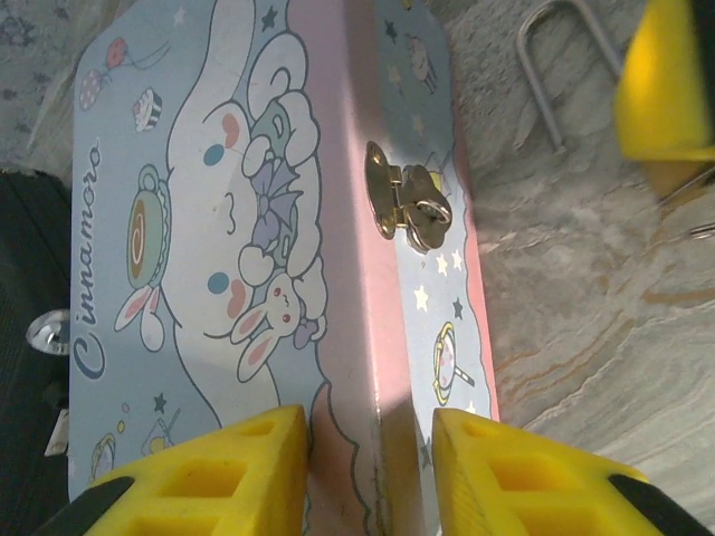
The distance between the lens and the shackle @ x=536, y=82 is 14 cm.
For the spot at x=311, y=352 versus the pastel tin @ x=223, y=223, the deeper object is the pastel tin @ x=223, y=223.
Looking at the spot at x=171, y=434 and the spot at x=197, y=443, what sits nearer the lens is the spot at x=197, y=443.
